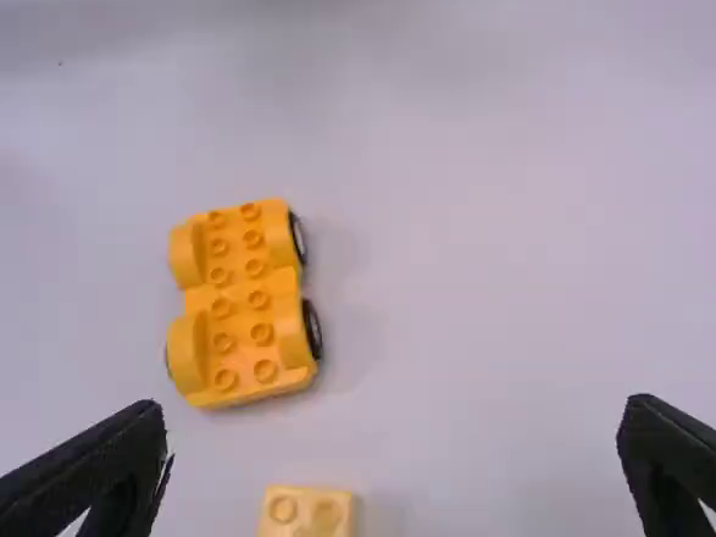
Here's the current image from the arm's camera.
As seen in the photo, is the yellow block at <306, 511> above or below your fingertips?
below
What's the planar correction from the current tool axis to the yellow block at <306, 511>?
left by 3.1 centimetres, then down by 8.4 centimetres
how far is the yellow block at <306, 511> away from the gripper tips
9.9 centimetres
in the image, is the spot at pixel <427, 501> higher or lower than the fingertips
lower
